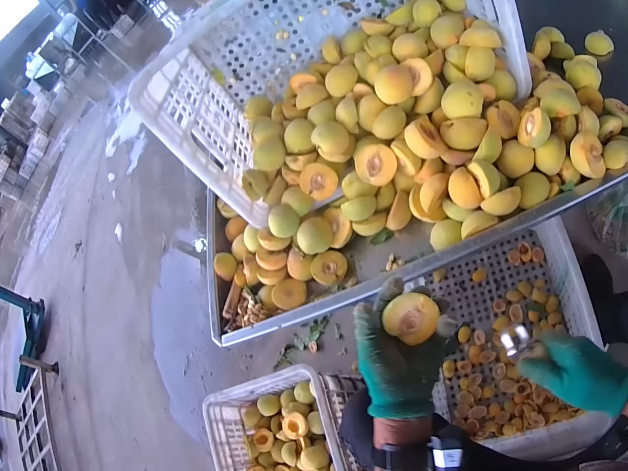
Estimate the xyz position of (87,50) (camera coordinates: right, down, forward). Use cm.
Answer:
(-681.0, -494.6, 809.6)

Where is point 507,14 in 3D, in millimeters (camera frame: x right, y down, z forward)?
(257, -310, 391)

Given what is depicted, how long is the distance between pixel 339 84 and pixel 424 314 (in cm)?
41.4

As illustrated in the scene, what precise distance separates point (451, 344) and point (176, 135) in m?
0.747

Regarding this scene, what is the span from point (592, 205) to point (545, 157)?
43.9cm

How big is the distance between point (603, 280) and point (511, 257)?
27.0cm

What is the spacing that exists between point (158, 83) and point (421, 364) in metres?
0.520

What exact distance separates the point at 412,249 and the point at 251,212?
27.6 centimetres

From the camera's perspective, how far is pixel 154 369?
1412mm

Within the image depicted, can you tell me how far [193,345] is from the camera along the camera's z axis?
1.318 m

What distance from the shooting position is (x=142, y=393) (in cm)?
144.9

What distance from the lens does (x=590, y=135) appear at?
37.8 centimetres

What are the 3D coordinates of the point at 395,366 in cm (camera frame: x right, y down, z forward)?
(7.8, 13.2, 34.7)

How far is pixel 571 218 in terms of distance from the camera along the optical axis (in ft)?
2.392

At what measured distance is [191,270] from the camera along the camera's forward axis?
1472 mm

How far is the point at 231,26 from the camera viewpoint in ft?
2.030

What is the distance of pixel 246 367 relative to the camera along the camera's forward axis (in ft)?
3.747

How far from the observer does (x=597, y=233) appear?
0.707 meters
